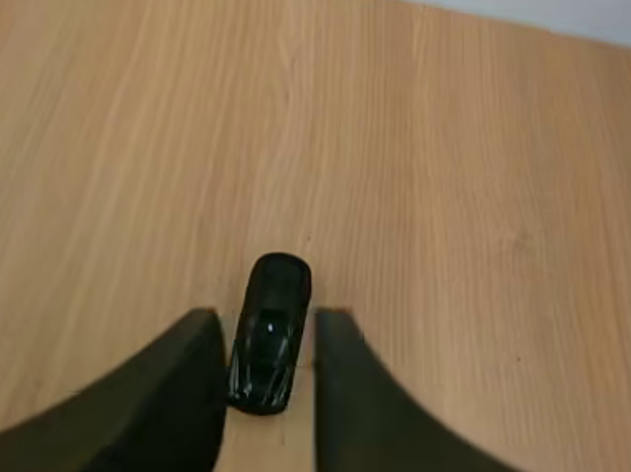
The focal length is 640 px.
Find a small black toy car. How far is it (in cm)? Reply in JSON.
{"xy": [265, 348], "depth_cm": 25.8}
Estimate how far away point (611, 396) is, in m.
0.30
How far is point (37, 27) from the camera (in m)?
0.34
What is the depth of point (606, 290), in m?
0.33
